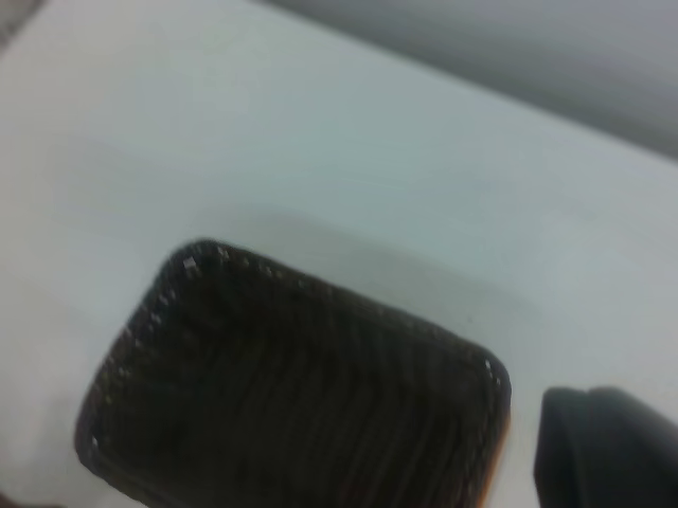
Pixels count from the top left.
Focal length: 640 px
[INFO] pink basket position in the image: Pink basket not visible
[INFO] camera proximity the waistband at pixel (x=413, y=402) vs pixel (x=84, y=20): Waistband not found
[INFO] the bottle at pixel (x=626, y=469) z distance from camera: Bottle not found
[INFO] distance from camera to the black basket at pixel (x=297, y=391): 0.576 m
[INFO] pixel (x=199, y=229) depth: 0.660 m
